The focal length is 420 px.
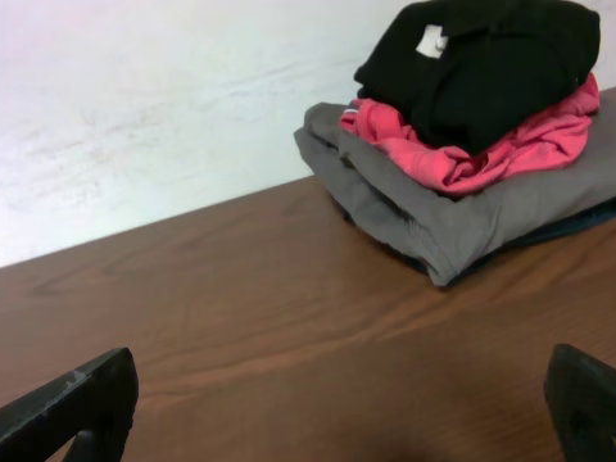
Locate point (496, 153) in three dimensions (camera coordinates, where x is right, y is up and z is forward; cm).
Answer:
(14.8, 6.1, 31.7)

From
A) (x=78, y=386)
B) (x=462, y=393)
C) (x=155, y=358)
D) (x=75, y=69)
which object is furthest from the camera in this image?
(x=75, y=69)

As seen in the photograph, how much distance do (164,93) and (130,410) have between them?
0.518 metres

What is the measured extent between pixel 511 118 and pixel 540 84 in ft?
0.118

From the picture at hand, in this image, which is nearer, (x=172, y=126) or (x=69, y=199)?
(x=172, y=126)

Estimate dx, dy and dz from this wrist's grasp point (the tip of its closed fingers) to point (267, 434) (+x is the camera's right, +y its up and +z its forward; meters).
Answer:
(-0.033, -0.103, 0.188)

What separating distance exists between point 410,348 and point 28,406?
27.3 centimetres

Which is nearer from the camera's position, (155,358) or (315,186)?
(155,358)

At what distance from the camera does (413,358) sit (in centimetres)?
29.8

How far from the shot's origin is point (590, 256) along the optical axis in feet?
1.086

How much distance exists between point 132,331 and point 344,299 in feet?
0.704

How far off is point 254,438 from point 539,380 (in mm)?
191

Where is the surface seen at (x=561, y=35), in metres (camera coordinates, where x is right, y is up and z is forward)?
(0.199, 0.154, 0.310)

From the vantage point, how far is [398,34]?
42.0cm

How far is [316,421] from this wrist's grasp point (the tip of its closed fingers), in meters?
0.208

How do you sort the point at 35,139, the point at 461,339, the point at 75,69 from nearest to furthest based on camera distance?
the point at 461,339, the point at 75,69, the point at 35,139

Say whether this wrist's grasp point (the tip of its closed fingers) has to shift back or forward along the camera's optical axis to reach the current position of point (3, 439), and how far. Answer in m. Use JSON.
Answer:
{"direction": "back", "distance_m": 0.031}

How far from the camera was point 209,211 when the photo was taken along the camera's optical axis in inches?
24.44

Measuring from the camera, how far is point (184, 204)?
625 mm

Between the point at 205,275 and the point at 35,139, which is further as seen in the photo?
the point at 35,139

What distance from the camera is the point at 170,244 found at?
56.2 cm

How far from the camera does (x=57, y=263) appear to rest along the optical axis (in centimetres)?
60.6

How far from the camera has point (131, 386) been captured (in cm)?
9.8

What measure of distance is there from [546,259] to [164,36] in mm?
490

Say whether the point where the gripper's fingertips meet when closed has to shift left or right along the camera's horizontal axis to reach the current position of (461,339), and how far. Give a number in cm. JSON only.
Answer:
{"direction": "right", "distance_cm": 10.7}

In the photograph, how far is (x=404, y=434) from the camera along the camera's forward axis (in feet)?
0.831

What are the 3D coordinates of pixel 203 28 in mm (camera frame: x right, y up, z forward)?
(-126, 247, 514)
